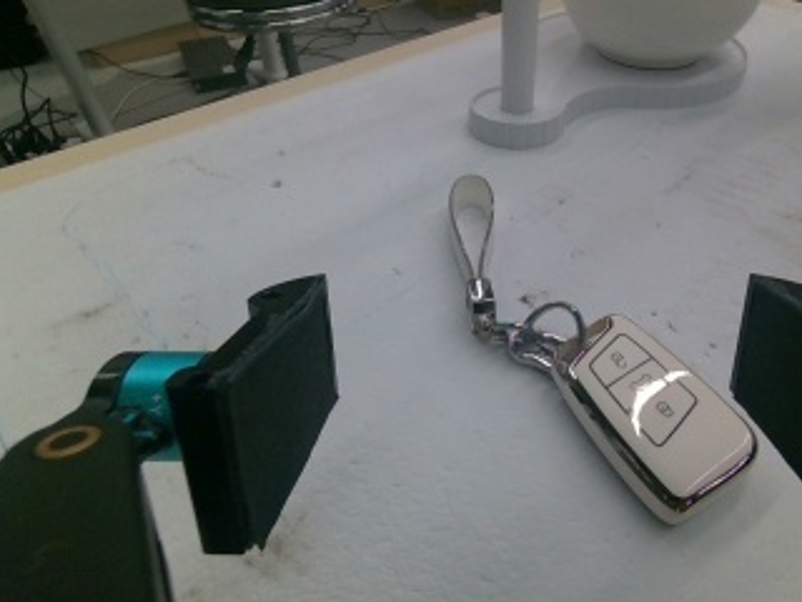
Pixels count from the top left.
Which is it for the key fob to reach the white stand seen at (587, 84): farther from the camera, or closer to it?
farther

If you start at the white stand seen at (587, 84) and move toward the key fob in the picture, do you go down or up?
down

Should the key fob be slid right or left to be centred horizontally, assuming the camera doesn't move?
left

